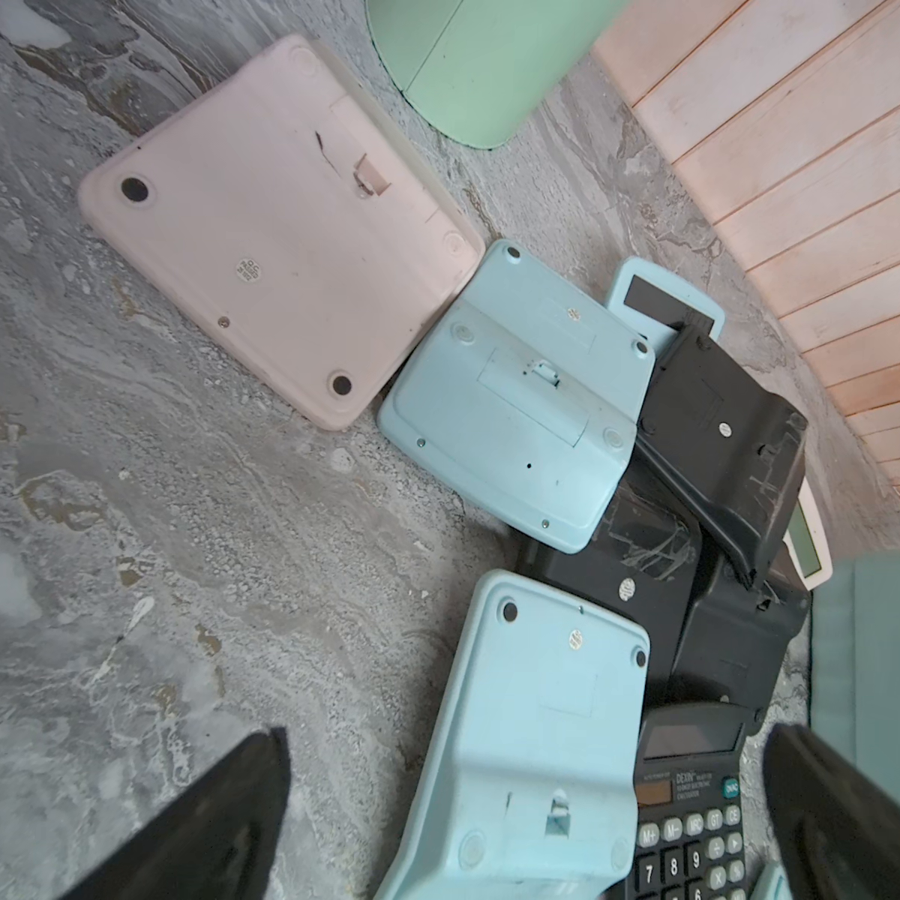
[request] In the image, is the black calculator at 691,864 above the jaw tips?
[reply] No.
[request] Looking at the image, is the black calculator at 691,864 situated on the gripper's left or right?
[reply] Right, as far as I can tell.
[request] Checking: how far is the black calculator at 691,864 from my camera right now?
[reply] 0.283 metres, roughly.
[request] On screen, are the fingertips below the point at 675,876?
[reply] No.
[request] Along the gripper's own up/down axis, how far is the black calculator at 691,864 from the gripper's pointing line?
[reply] It's 0.229 metres down.
